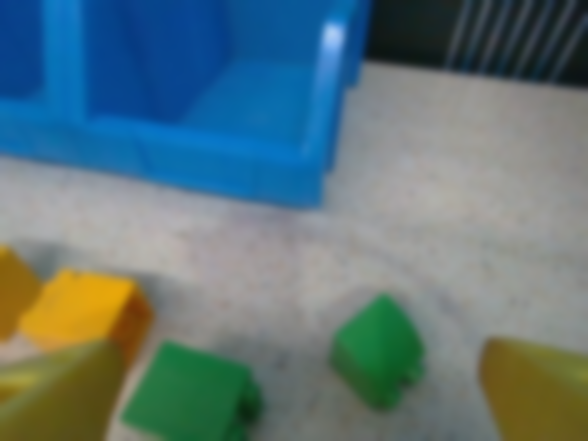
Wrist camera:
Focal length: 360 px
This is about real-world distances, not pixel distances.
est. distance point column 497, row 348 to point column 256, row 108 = 279 mm.
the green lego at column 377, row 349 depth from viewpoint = 147 mm.
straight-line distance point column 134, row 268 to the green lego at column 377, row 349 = 141 mm.
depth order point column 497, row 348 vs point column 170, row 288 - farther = Point column 170, row 288.
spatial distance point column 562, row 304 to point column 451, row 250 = 63 mm.
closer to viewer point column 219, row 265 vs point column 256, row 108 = Point column 219, row 265.
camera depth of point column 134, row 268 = 206 mm.
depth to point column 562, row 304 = 194 mm.
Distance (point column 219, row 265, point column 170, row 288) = 29 mm.
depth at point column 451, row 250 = 219 mm.
